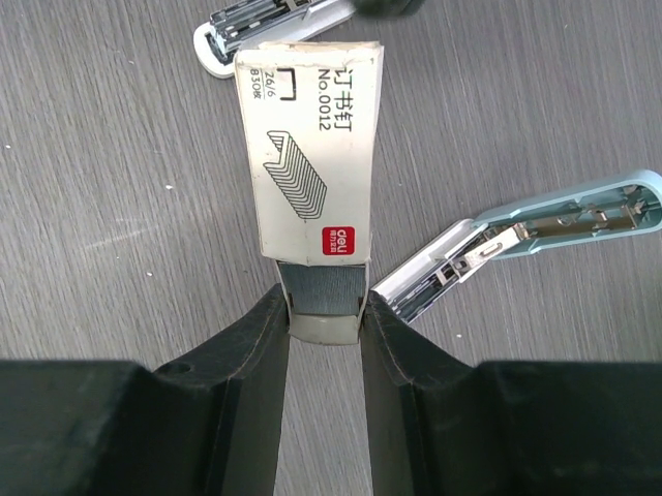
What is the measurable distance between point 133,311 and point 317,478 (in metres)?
0.151

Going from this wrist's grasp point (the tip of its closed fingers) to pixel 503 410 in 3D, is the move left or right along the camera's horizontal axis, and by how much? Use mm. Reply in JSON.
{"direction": "right", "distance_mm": 16}

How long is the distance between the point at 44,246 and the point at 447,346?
0.249 m

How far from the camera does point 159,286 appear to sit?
0.735 ft

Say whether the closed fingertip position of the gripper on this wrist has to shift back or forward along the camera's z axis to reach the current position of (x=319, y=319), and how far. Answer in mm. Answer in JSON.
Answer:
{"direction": "back", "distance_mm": 23}

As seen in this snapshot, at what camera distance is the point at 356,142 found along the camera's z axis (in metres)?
0.094

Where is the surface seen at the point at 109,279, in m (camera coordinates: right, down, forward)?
(-0.120, 0.017, 0.217)

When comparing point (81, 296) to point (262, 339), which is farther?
point (81, 296)

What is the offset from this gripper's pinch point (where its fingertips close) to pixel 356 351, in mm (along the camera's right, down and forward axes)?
(18, 49, 110)

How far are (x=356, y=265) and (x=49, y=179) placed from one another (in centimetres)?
18.5

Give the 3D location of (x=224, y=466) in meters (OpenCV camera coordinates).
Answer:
(-0.016, 0.033, 0.061)

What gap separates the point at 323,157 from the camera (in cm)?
9.6

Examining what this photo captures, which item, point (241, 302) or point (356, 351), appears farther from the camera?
point (356, 351)

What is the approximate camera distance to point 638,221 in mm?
187

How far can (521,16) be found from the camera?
296mm

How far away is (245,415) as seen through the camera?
0.064m

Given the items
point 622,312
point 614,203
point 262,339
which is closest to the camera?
point 262,339

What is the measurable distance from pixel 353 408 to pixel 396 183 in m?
0.149

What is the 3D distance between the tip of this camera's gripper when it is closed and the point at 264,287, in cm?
10.0

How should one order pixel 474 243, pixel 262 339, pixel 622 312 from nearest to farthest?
pixel 262 339, pixel 474 243, pixel 622 312

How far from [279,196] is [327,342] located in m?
0.052

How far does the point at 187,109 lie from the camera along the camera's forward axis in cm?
22.8

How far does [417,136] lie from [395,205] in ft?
0.161

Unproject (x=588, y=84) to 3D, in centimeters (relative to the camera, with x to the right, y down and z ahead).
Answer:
(20.1, -12.9, 31.6)

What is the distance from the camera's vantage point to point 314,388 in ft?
0.825

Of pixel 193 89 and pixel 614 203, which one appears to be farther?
pixel 193 89

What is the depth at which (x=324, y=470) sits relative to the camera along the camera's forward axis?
254mm
